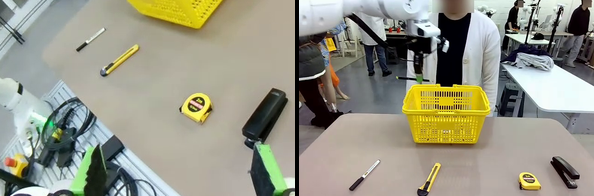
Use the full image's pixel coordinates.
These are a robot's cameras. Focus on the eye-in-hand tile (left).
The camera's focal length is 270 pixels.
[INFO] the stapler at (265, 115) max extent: 12.0 centimeters
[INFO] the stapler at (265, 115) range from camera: 46.2 centimeters
